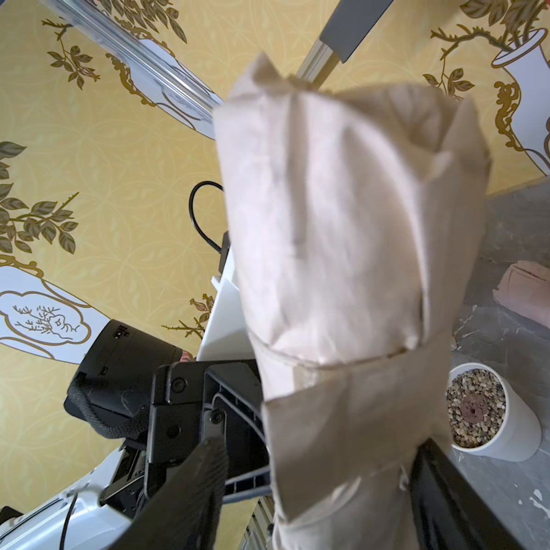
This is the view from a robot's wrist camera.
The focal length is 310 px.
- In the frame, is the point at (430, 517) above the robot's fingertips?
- No.
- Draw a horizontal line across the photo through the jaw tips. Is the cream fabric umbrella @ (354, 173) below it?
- No.
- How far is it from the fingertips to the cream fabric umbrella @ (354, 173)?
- Roughly 8 cm.
